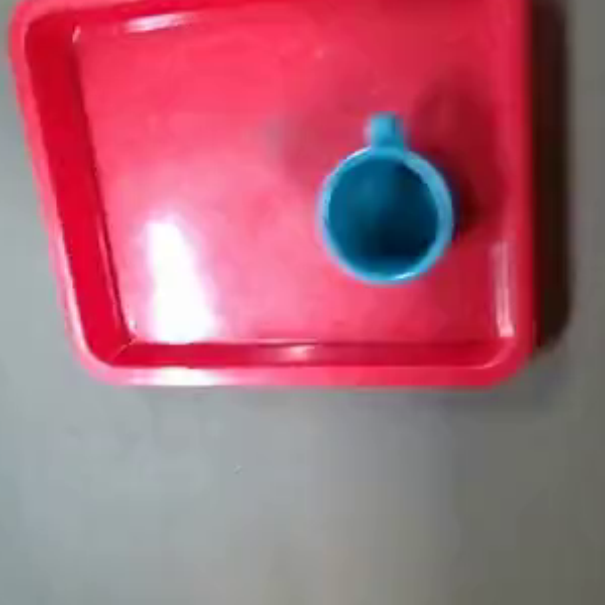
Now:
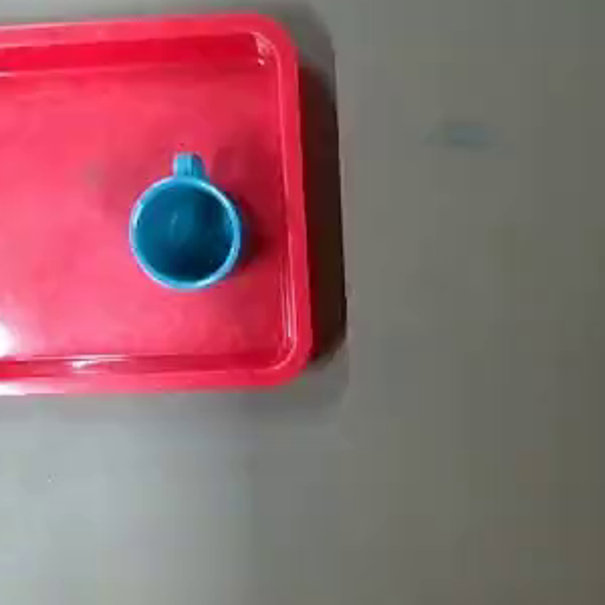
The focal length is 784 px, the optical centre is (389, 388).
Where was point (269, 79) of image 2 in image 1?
[486, 9]
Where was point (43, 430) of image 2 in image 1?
[231, 415]
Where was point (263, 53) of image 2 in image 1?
out of view
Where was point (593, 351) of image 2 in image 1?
out of view
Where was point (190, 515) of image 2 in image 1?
[386, 512]
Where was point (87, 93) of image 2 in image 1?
[270, 36]
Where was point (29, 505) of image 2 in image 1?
[219, 490]
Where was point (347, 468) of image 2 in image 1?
[566, 475]
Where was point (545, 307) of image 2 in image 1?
out of view
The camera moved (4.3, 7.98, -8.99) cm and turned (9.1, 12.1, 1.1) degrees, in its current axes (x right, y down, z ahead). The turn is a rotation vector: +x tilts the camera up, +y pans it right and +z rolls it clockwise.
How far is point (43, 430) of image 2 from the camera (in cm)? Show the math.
Same point in image 1: (231, 415)
Lens distortion: small
Corrected for the turn = (231, 415) rotated by (-9.1, -12.1, -1.1) degrees = (45, 553)
Shift in y = 553 - 430 = 123 px
Pixels from centre = 553 - 388 = 165 px
Depth = (focal length * move down - pixels from centre * move ahead) / shift = (784 * 7.98 - 165 * (-8.99)) / 123 = (6256.32 - (-1483.35)) / 123 = 7739.67 / 123 = 62.9 cm
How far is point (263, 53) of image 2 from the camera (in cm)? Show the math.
Same point in image 1: out of view, so can't triangulate
Depth by eye ~ 55.5 cm
